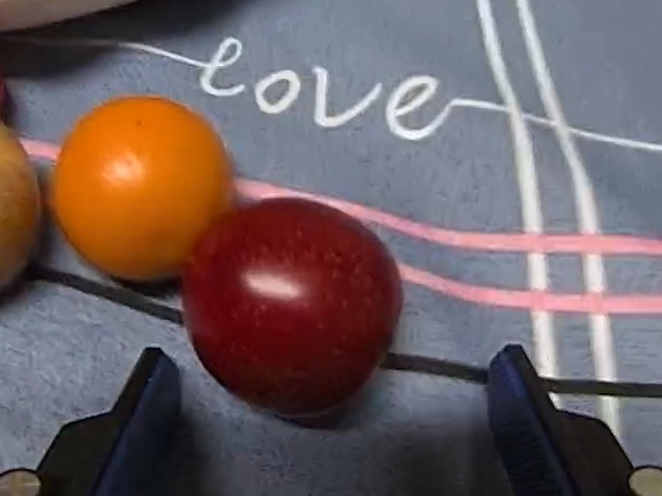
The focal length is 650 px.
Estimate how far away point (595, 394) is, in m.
0.125
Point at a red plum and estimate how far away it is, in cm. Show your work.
Position in the image: (291, 305)
Edges: (189, 257), (388, 352)
Apparent size = √((388 - 189)² + (352 - 257)²) = 221 px
Actual size ≈ 3.7 cm
Distance from the camera = focal length × actual size / apparent size = 650 × 3.7 / 221 = 10.9 cm
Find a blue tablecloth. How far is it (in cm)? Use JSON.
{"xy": [661, 15], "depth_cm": 20.6}
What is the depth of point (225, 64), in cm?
17.1
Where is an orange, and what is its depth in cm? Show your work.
Position in the image: (142, 188)
Edges: (83, 259), (194, 110)
Apparent size = √((194 - 83)² + (259 - 110)²) = 186 px
Actual size ≈ 3.6 cm
Distance from the camera = focal length × actual size / apparent size = 650 × 3.6 / 186 = 12.6 cm
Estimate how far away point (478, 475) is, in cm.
11.4
